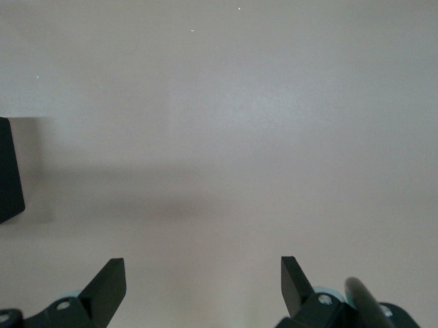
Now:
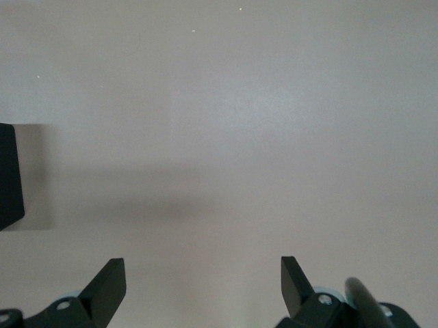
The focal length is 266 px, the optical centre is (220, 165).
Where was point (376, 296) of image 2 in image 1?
[376, 296]
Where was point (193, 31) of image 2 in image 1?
[192, 30]
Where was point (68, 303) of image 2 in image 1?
on the gripper
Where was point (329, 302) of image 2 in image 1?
on the gripper
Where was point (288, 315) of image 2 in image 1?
on the gripper
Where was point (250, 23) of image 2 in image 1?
[249, 22]
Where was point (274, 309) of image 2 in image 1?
[274, 310]
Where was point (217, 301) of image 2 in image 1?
[217, 301]
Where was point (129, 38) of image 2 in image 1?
[127, 38]
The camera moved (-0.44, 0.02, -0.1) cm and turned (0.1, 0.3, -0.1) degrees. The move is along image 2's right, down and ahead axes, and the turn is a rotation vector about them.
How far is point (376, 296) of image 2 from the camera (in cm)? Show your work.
Same point in image 1: (376, 296)
Lens distortion: small
With the camera's turn undone = (376, 296) rotated by (-0.1, -0.3, 0.1) degrees = (374, 296)
Parallax in x = 374 − 376 = -2 px, too small to triangulate
Depth by eye ≈ 67.3 cm
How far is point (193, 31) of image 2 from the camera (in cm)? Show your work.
Same point in image 1: (192, 30)
Lens distortion: small
With the camera's turn undone = (192, 30) rotated by (-0.1, -0.3, 0.1) degrees = (191, 30)
Parallax in x = 191 − 193 = -2 px, too small to triangulate
Depth by eye ≈ 58.6 cm
